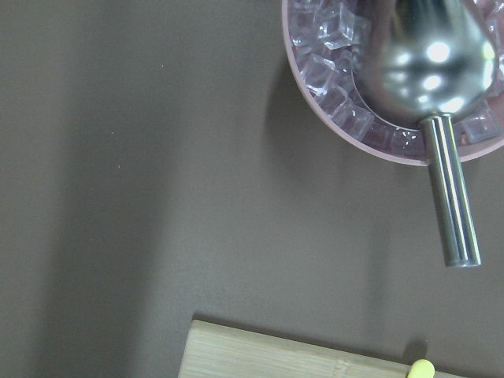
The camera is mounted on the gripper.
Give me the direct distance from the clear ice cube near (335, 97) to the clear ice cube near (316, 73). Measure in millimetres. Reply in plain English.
It comes to 23 millimeters.
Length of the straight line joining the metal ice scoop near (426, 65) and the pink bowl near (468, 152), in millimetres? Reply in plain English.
approx 69 millimeters
